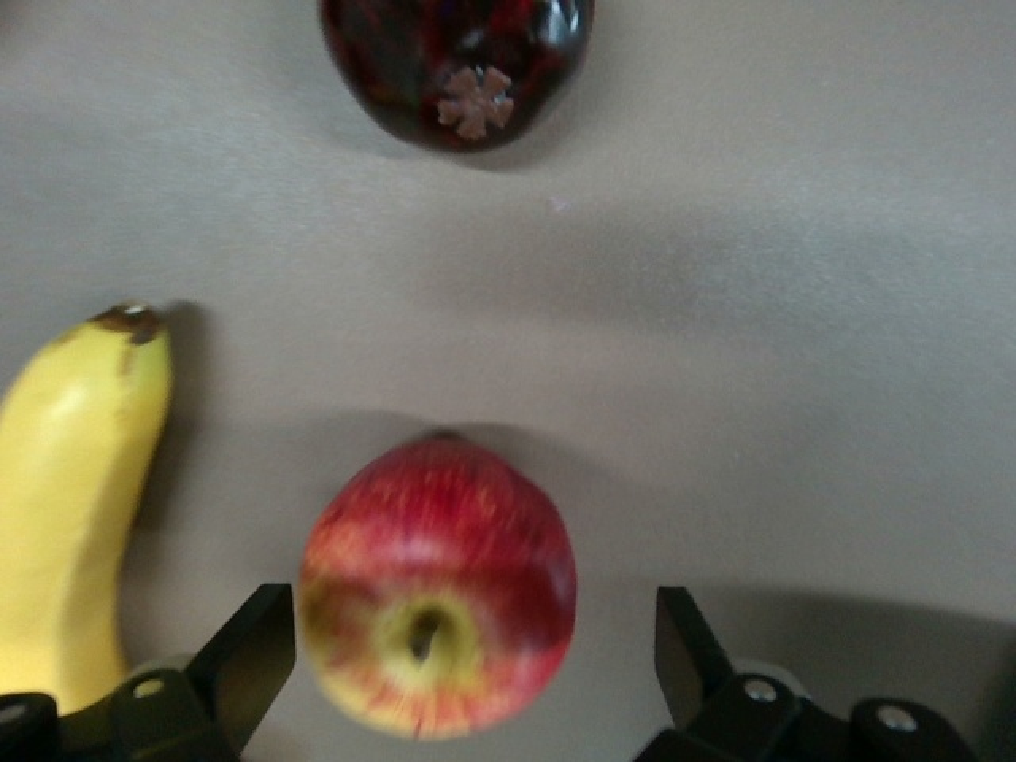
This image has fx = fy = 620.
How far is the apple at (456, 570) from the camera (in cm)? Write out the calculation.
Real size ≈ 7.2 cm
Endpoints: (345, 712), (528, 480)
Size in the image = √((528 - 345)² + (712 - 480)²) = 295 px
Distance = focal length · real size / size in the image = 620 · 7.2 / 295 = 15.1 cm
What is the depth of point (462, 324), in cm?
18.7
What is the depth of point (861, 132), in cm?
17.7
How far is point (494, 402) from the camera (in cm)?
19.3
